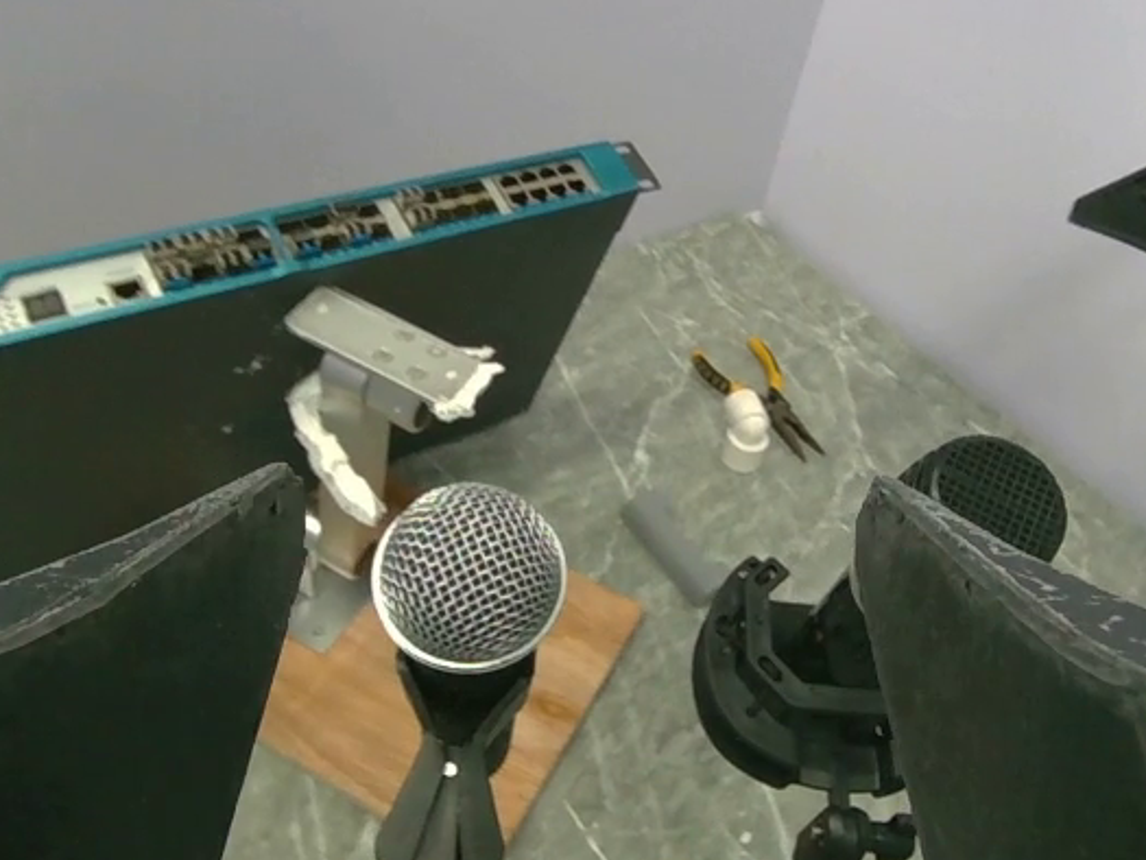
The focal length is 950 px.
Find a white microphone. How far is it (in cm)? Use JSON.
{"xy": [468, 570], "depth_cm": 25.0}
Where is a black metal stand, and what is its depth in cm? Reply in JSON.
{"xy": [444, 837], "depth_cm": 27.8}
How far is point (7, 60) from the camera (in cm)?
58.4
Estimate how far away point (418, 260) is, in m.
0.540
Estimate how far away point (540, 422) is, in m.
0.847
